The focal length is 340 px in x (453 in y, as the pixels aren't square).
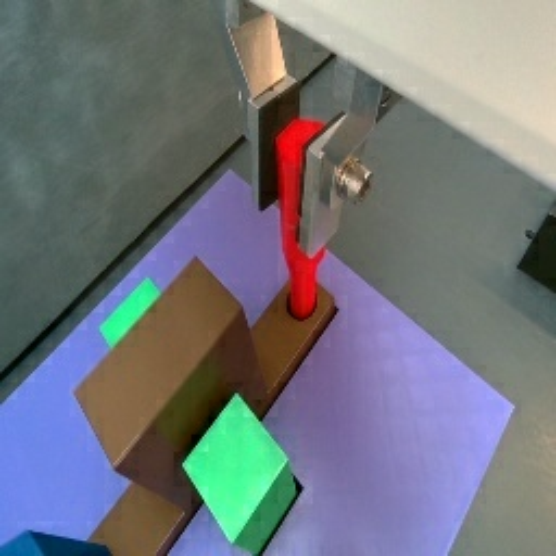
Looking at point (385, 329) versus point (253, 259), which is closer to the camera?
point (385, 329)

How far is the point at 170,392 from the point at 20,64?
0.297 metres

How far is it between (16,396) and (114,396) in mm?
147

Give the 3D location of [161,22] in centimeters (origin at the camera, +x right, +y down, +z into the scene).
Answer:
(-10.9, -19.2, 33.5)

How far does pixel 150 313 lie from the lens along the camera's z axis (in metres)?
0.133

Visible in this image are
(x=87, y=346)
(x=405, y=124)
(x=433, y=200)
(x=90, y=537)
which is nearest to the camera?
(x=90, y=537)

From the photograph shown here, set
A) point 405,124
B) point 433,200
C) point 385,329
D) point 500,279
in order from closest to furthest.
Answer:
point 385,329 < point 500,279 < point 433,200 < point 405,124

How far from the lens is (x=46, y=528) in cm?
18.0

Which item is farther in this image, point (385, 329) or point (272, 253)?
point (272, 253)

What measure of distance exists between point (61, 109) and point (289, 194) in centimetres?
26.8

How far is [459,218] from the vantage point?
0.987 feet

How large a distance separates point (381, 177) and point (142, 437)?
292mm

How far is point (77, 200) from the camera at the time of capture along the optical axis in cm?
30.9

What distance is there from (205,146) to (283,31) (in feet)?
0.471

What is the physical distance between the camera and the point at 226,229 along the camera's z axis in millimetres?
257

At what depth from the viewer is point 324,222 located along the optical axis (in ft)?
0.443

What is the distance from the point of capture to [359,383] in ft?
0.635

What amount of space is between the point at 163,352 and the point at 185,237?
0.143 m

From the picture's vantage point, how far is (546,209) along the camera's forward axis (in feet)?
0.963

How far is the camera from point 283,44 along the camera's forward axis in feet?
1.295

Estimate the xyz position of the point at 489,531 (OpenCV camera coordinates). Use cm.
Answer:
(13.0, 11.2, 20.0)

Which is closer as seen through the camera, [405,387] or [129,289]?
[405,387]

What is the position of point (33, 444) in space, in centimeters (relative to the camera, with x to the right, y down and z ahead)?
(-14.2, 7.3, 20.1)
